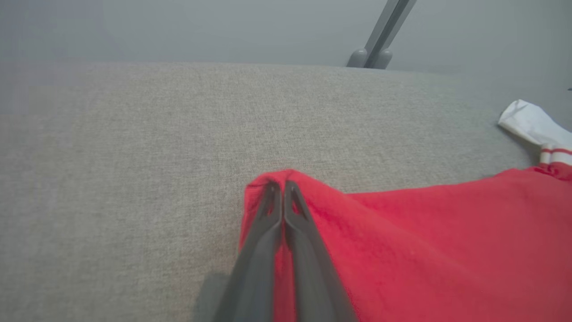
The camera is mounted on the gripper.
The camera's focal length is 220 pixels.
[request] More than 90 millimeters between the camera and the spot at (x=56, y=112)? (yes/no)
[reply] yes
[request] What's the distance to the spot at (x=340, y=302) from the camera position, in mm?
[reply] approximately 54 millimeters
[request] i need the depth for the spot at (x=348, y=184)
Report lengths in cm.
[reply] approximately 14.0 centimeters
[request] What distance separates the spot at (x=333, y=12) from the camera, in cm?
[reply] approximately 42.7 centimeters
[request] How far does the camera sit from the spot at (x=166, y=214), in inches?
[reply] approximately 4.3 inches
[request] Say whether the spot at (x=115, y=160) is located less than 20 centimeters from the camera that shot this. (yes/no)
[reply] yes
